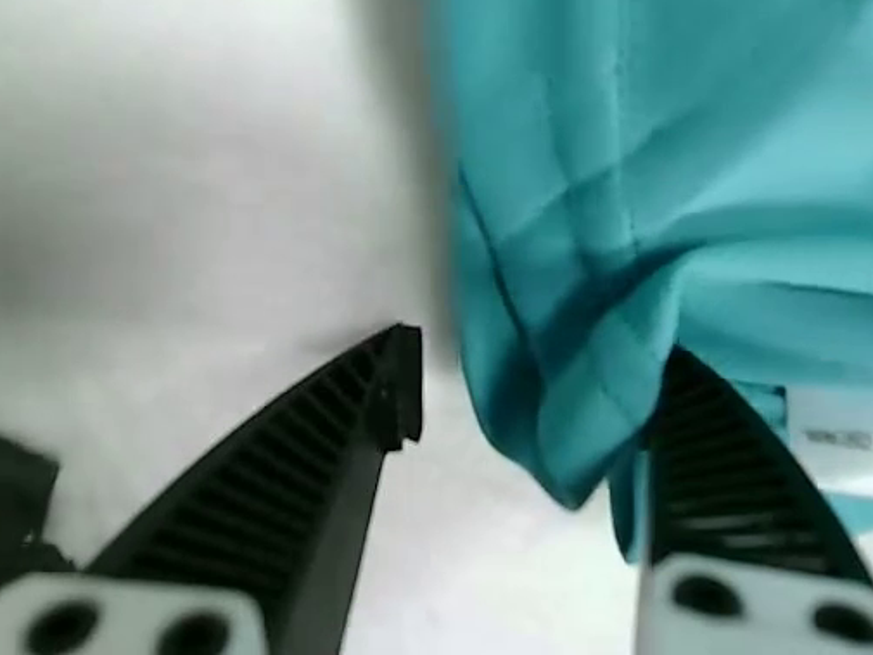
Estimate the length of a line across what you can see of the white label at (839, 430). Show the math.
Actual size ≈ 1.8 cm
Edge pixels: (839, 389), (839, 493)
Apparent size = 493 − 389 = 104 px
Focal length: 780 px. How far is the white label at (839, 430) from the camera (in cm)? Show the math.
Depth = focal length × actual size / apparent size = 780 × 1.8 / 104 = 13.5 cm
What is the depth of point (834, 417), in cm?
13.6
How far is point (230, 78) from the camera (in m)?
0.104
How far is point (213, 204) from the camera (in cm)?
11.3
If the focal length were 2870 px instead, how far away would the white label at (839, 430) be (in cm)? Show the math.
Depth = focal length × actual size / apparent size = 2870 × 1.8 / 104 = 49.7 cm
